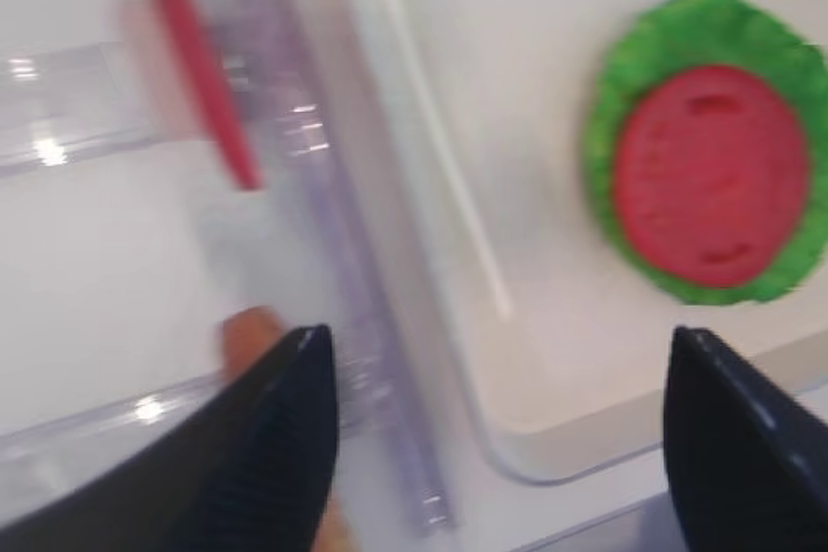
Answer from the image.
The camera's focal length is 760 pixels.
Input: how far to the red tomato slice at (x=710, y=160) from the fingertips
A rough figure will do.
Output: 19cm
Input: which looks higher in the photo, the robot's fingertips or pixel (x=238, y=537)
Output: the robot's fingertips
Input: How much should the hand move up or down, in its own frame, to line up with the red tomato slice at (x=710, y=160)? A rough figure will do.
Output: down: 3cm
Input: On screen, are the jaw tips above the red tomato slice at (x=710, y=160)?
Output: no
